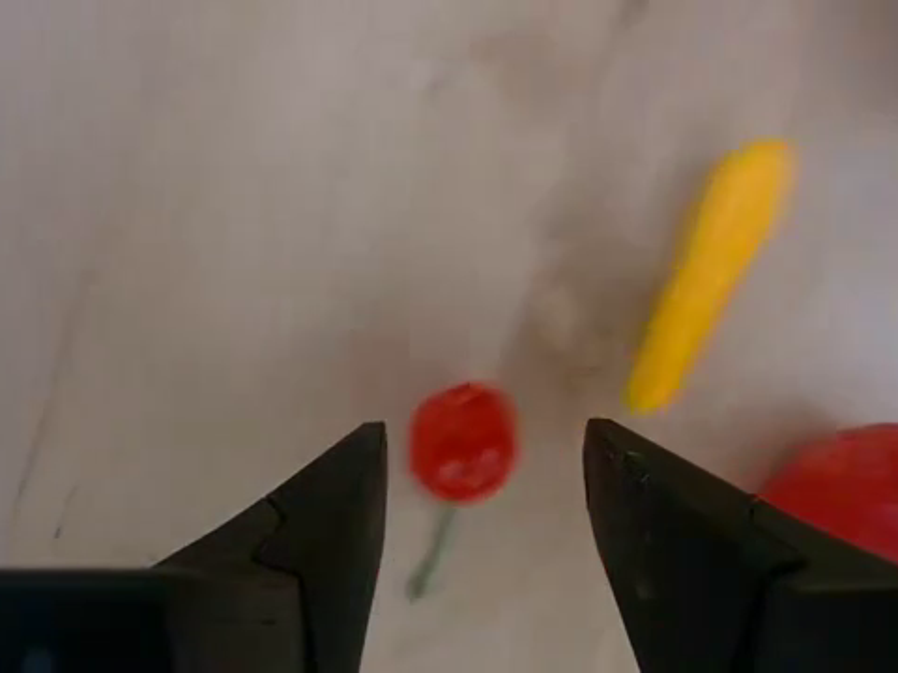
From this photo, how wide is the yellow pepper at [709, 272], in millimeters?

Edge to edge, the yellow pepper at [709, 272] spans 14 mm.

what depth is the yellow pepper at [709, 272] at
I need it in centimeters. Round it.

Measured from the camera, the yellow pepper at [709, 272] is 13 cm away.

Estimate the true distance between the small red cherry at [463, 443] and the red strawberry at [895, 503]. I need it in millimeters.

The Euclidean distance from the small red cherry at [463, 443] to the red strawberry at [895, 503] measures 81 mm.

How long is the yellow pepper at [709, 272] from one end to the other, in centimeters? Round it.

The estimated length of the yellow pepper at [709, 272] is 7 cm.

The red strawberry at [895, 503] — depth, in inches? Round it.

Seen from the camera, the red strawberry at [895, 503] lies at a depth of 4 in.

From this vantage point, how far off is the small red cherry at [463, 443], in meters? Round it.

From the lens, the small red cherry at [463, 443] is about 0.11 m away.

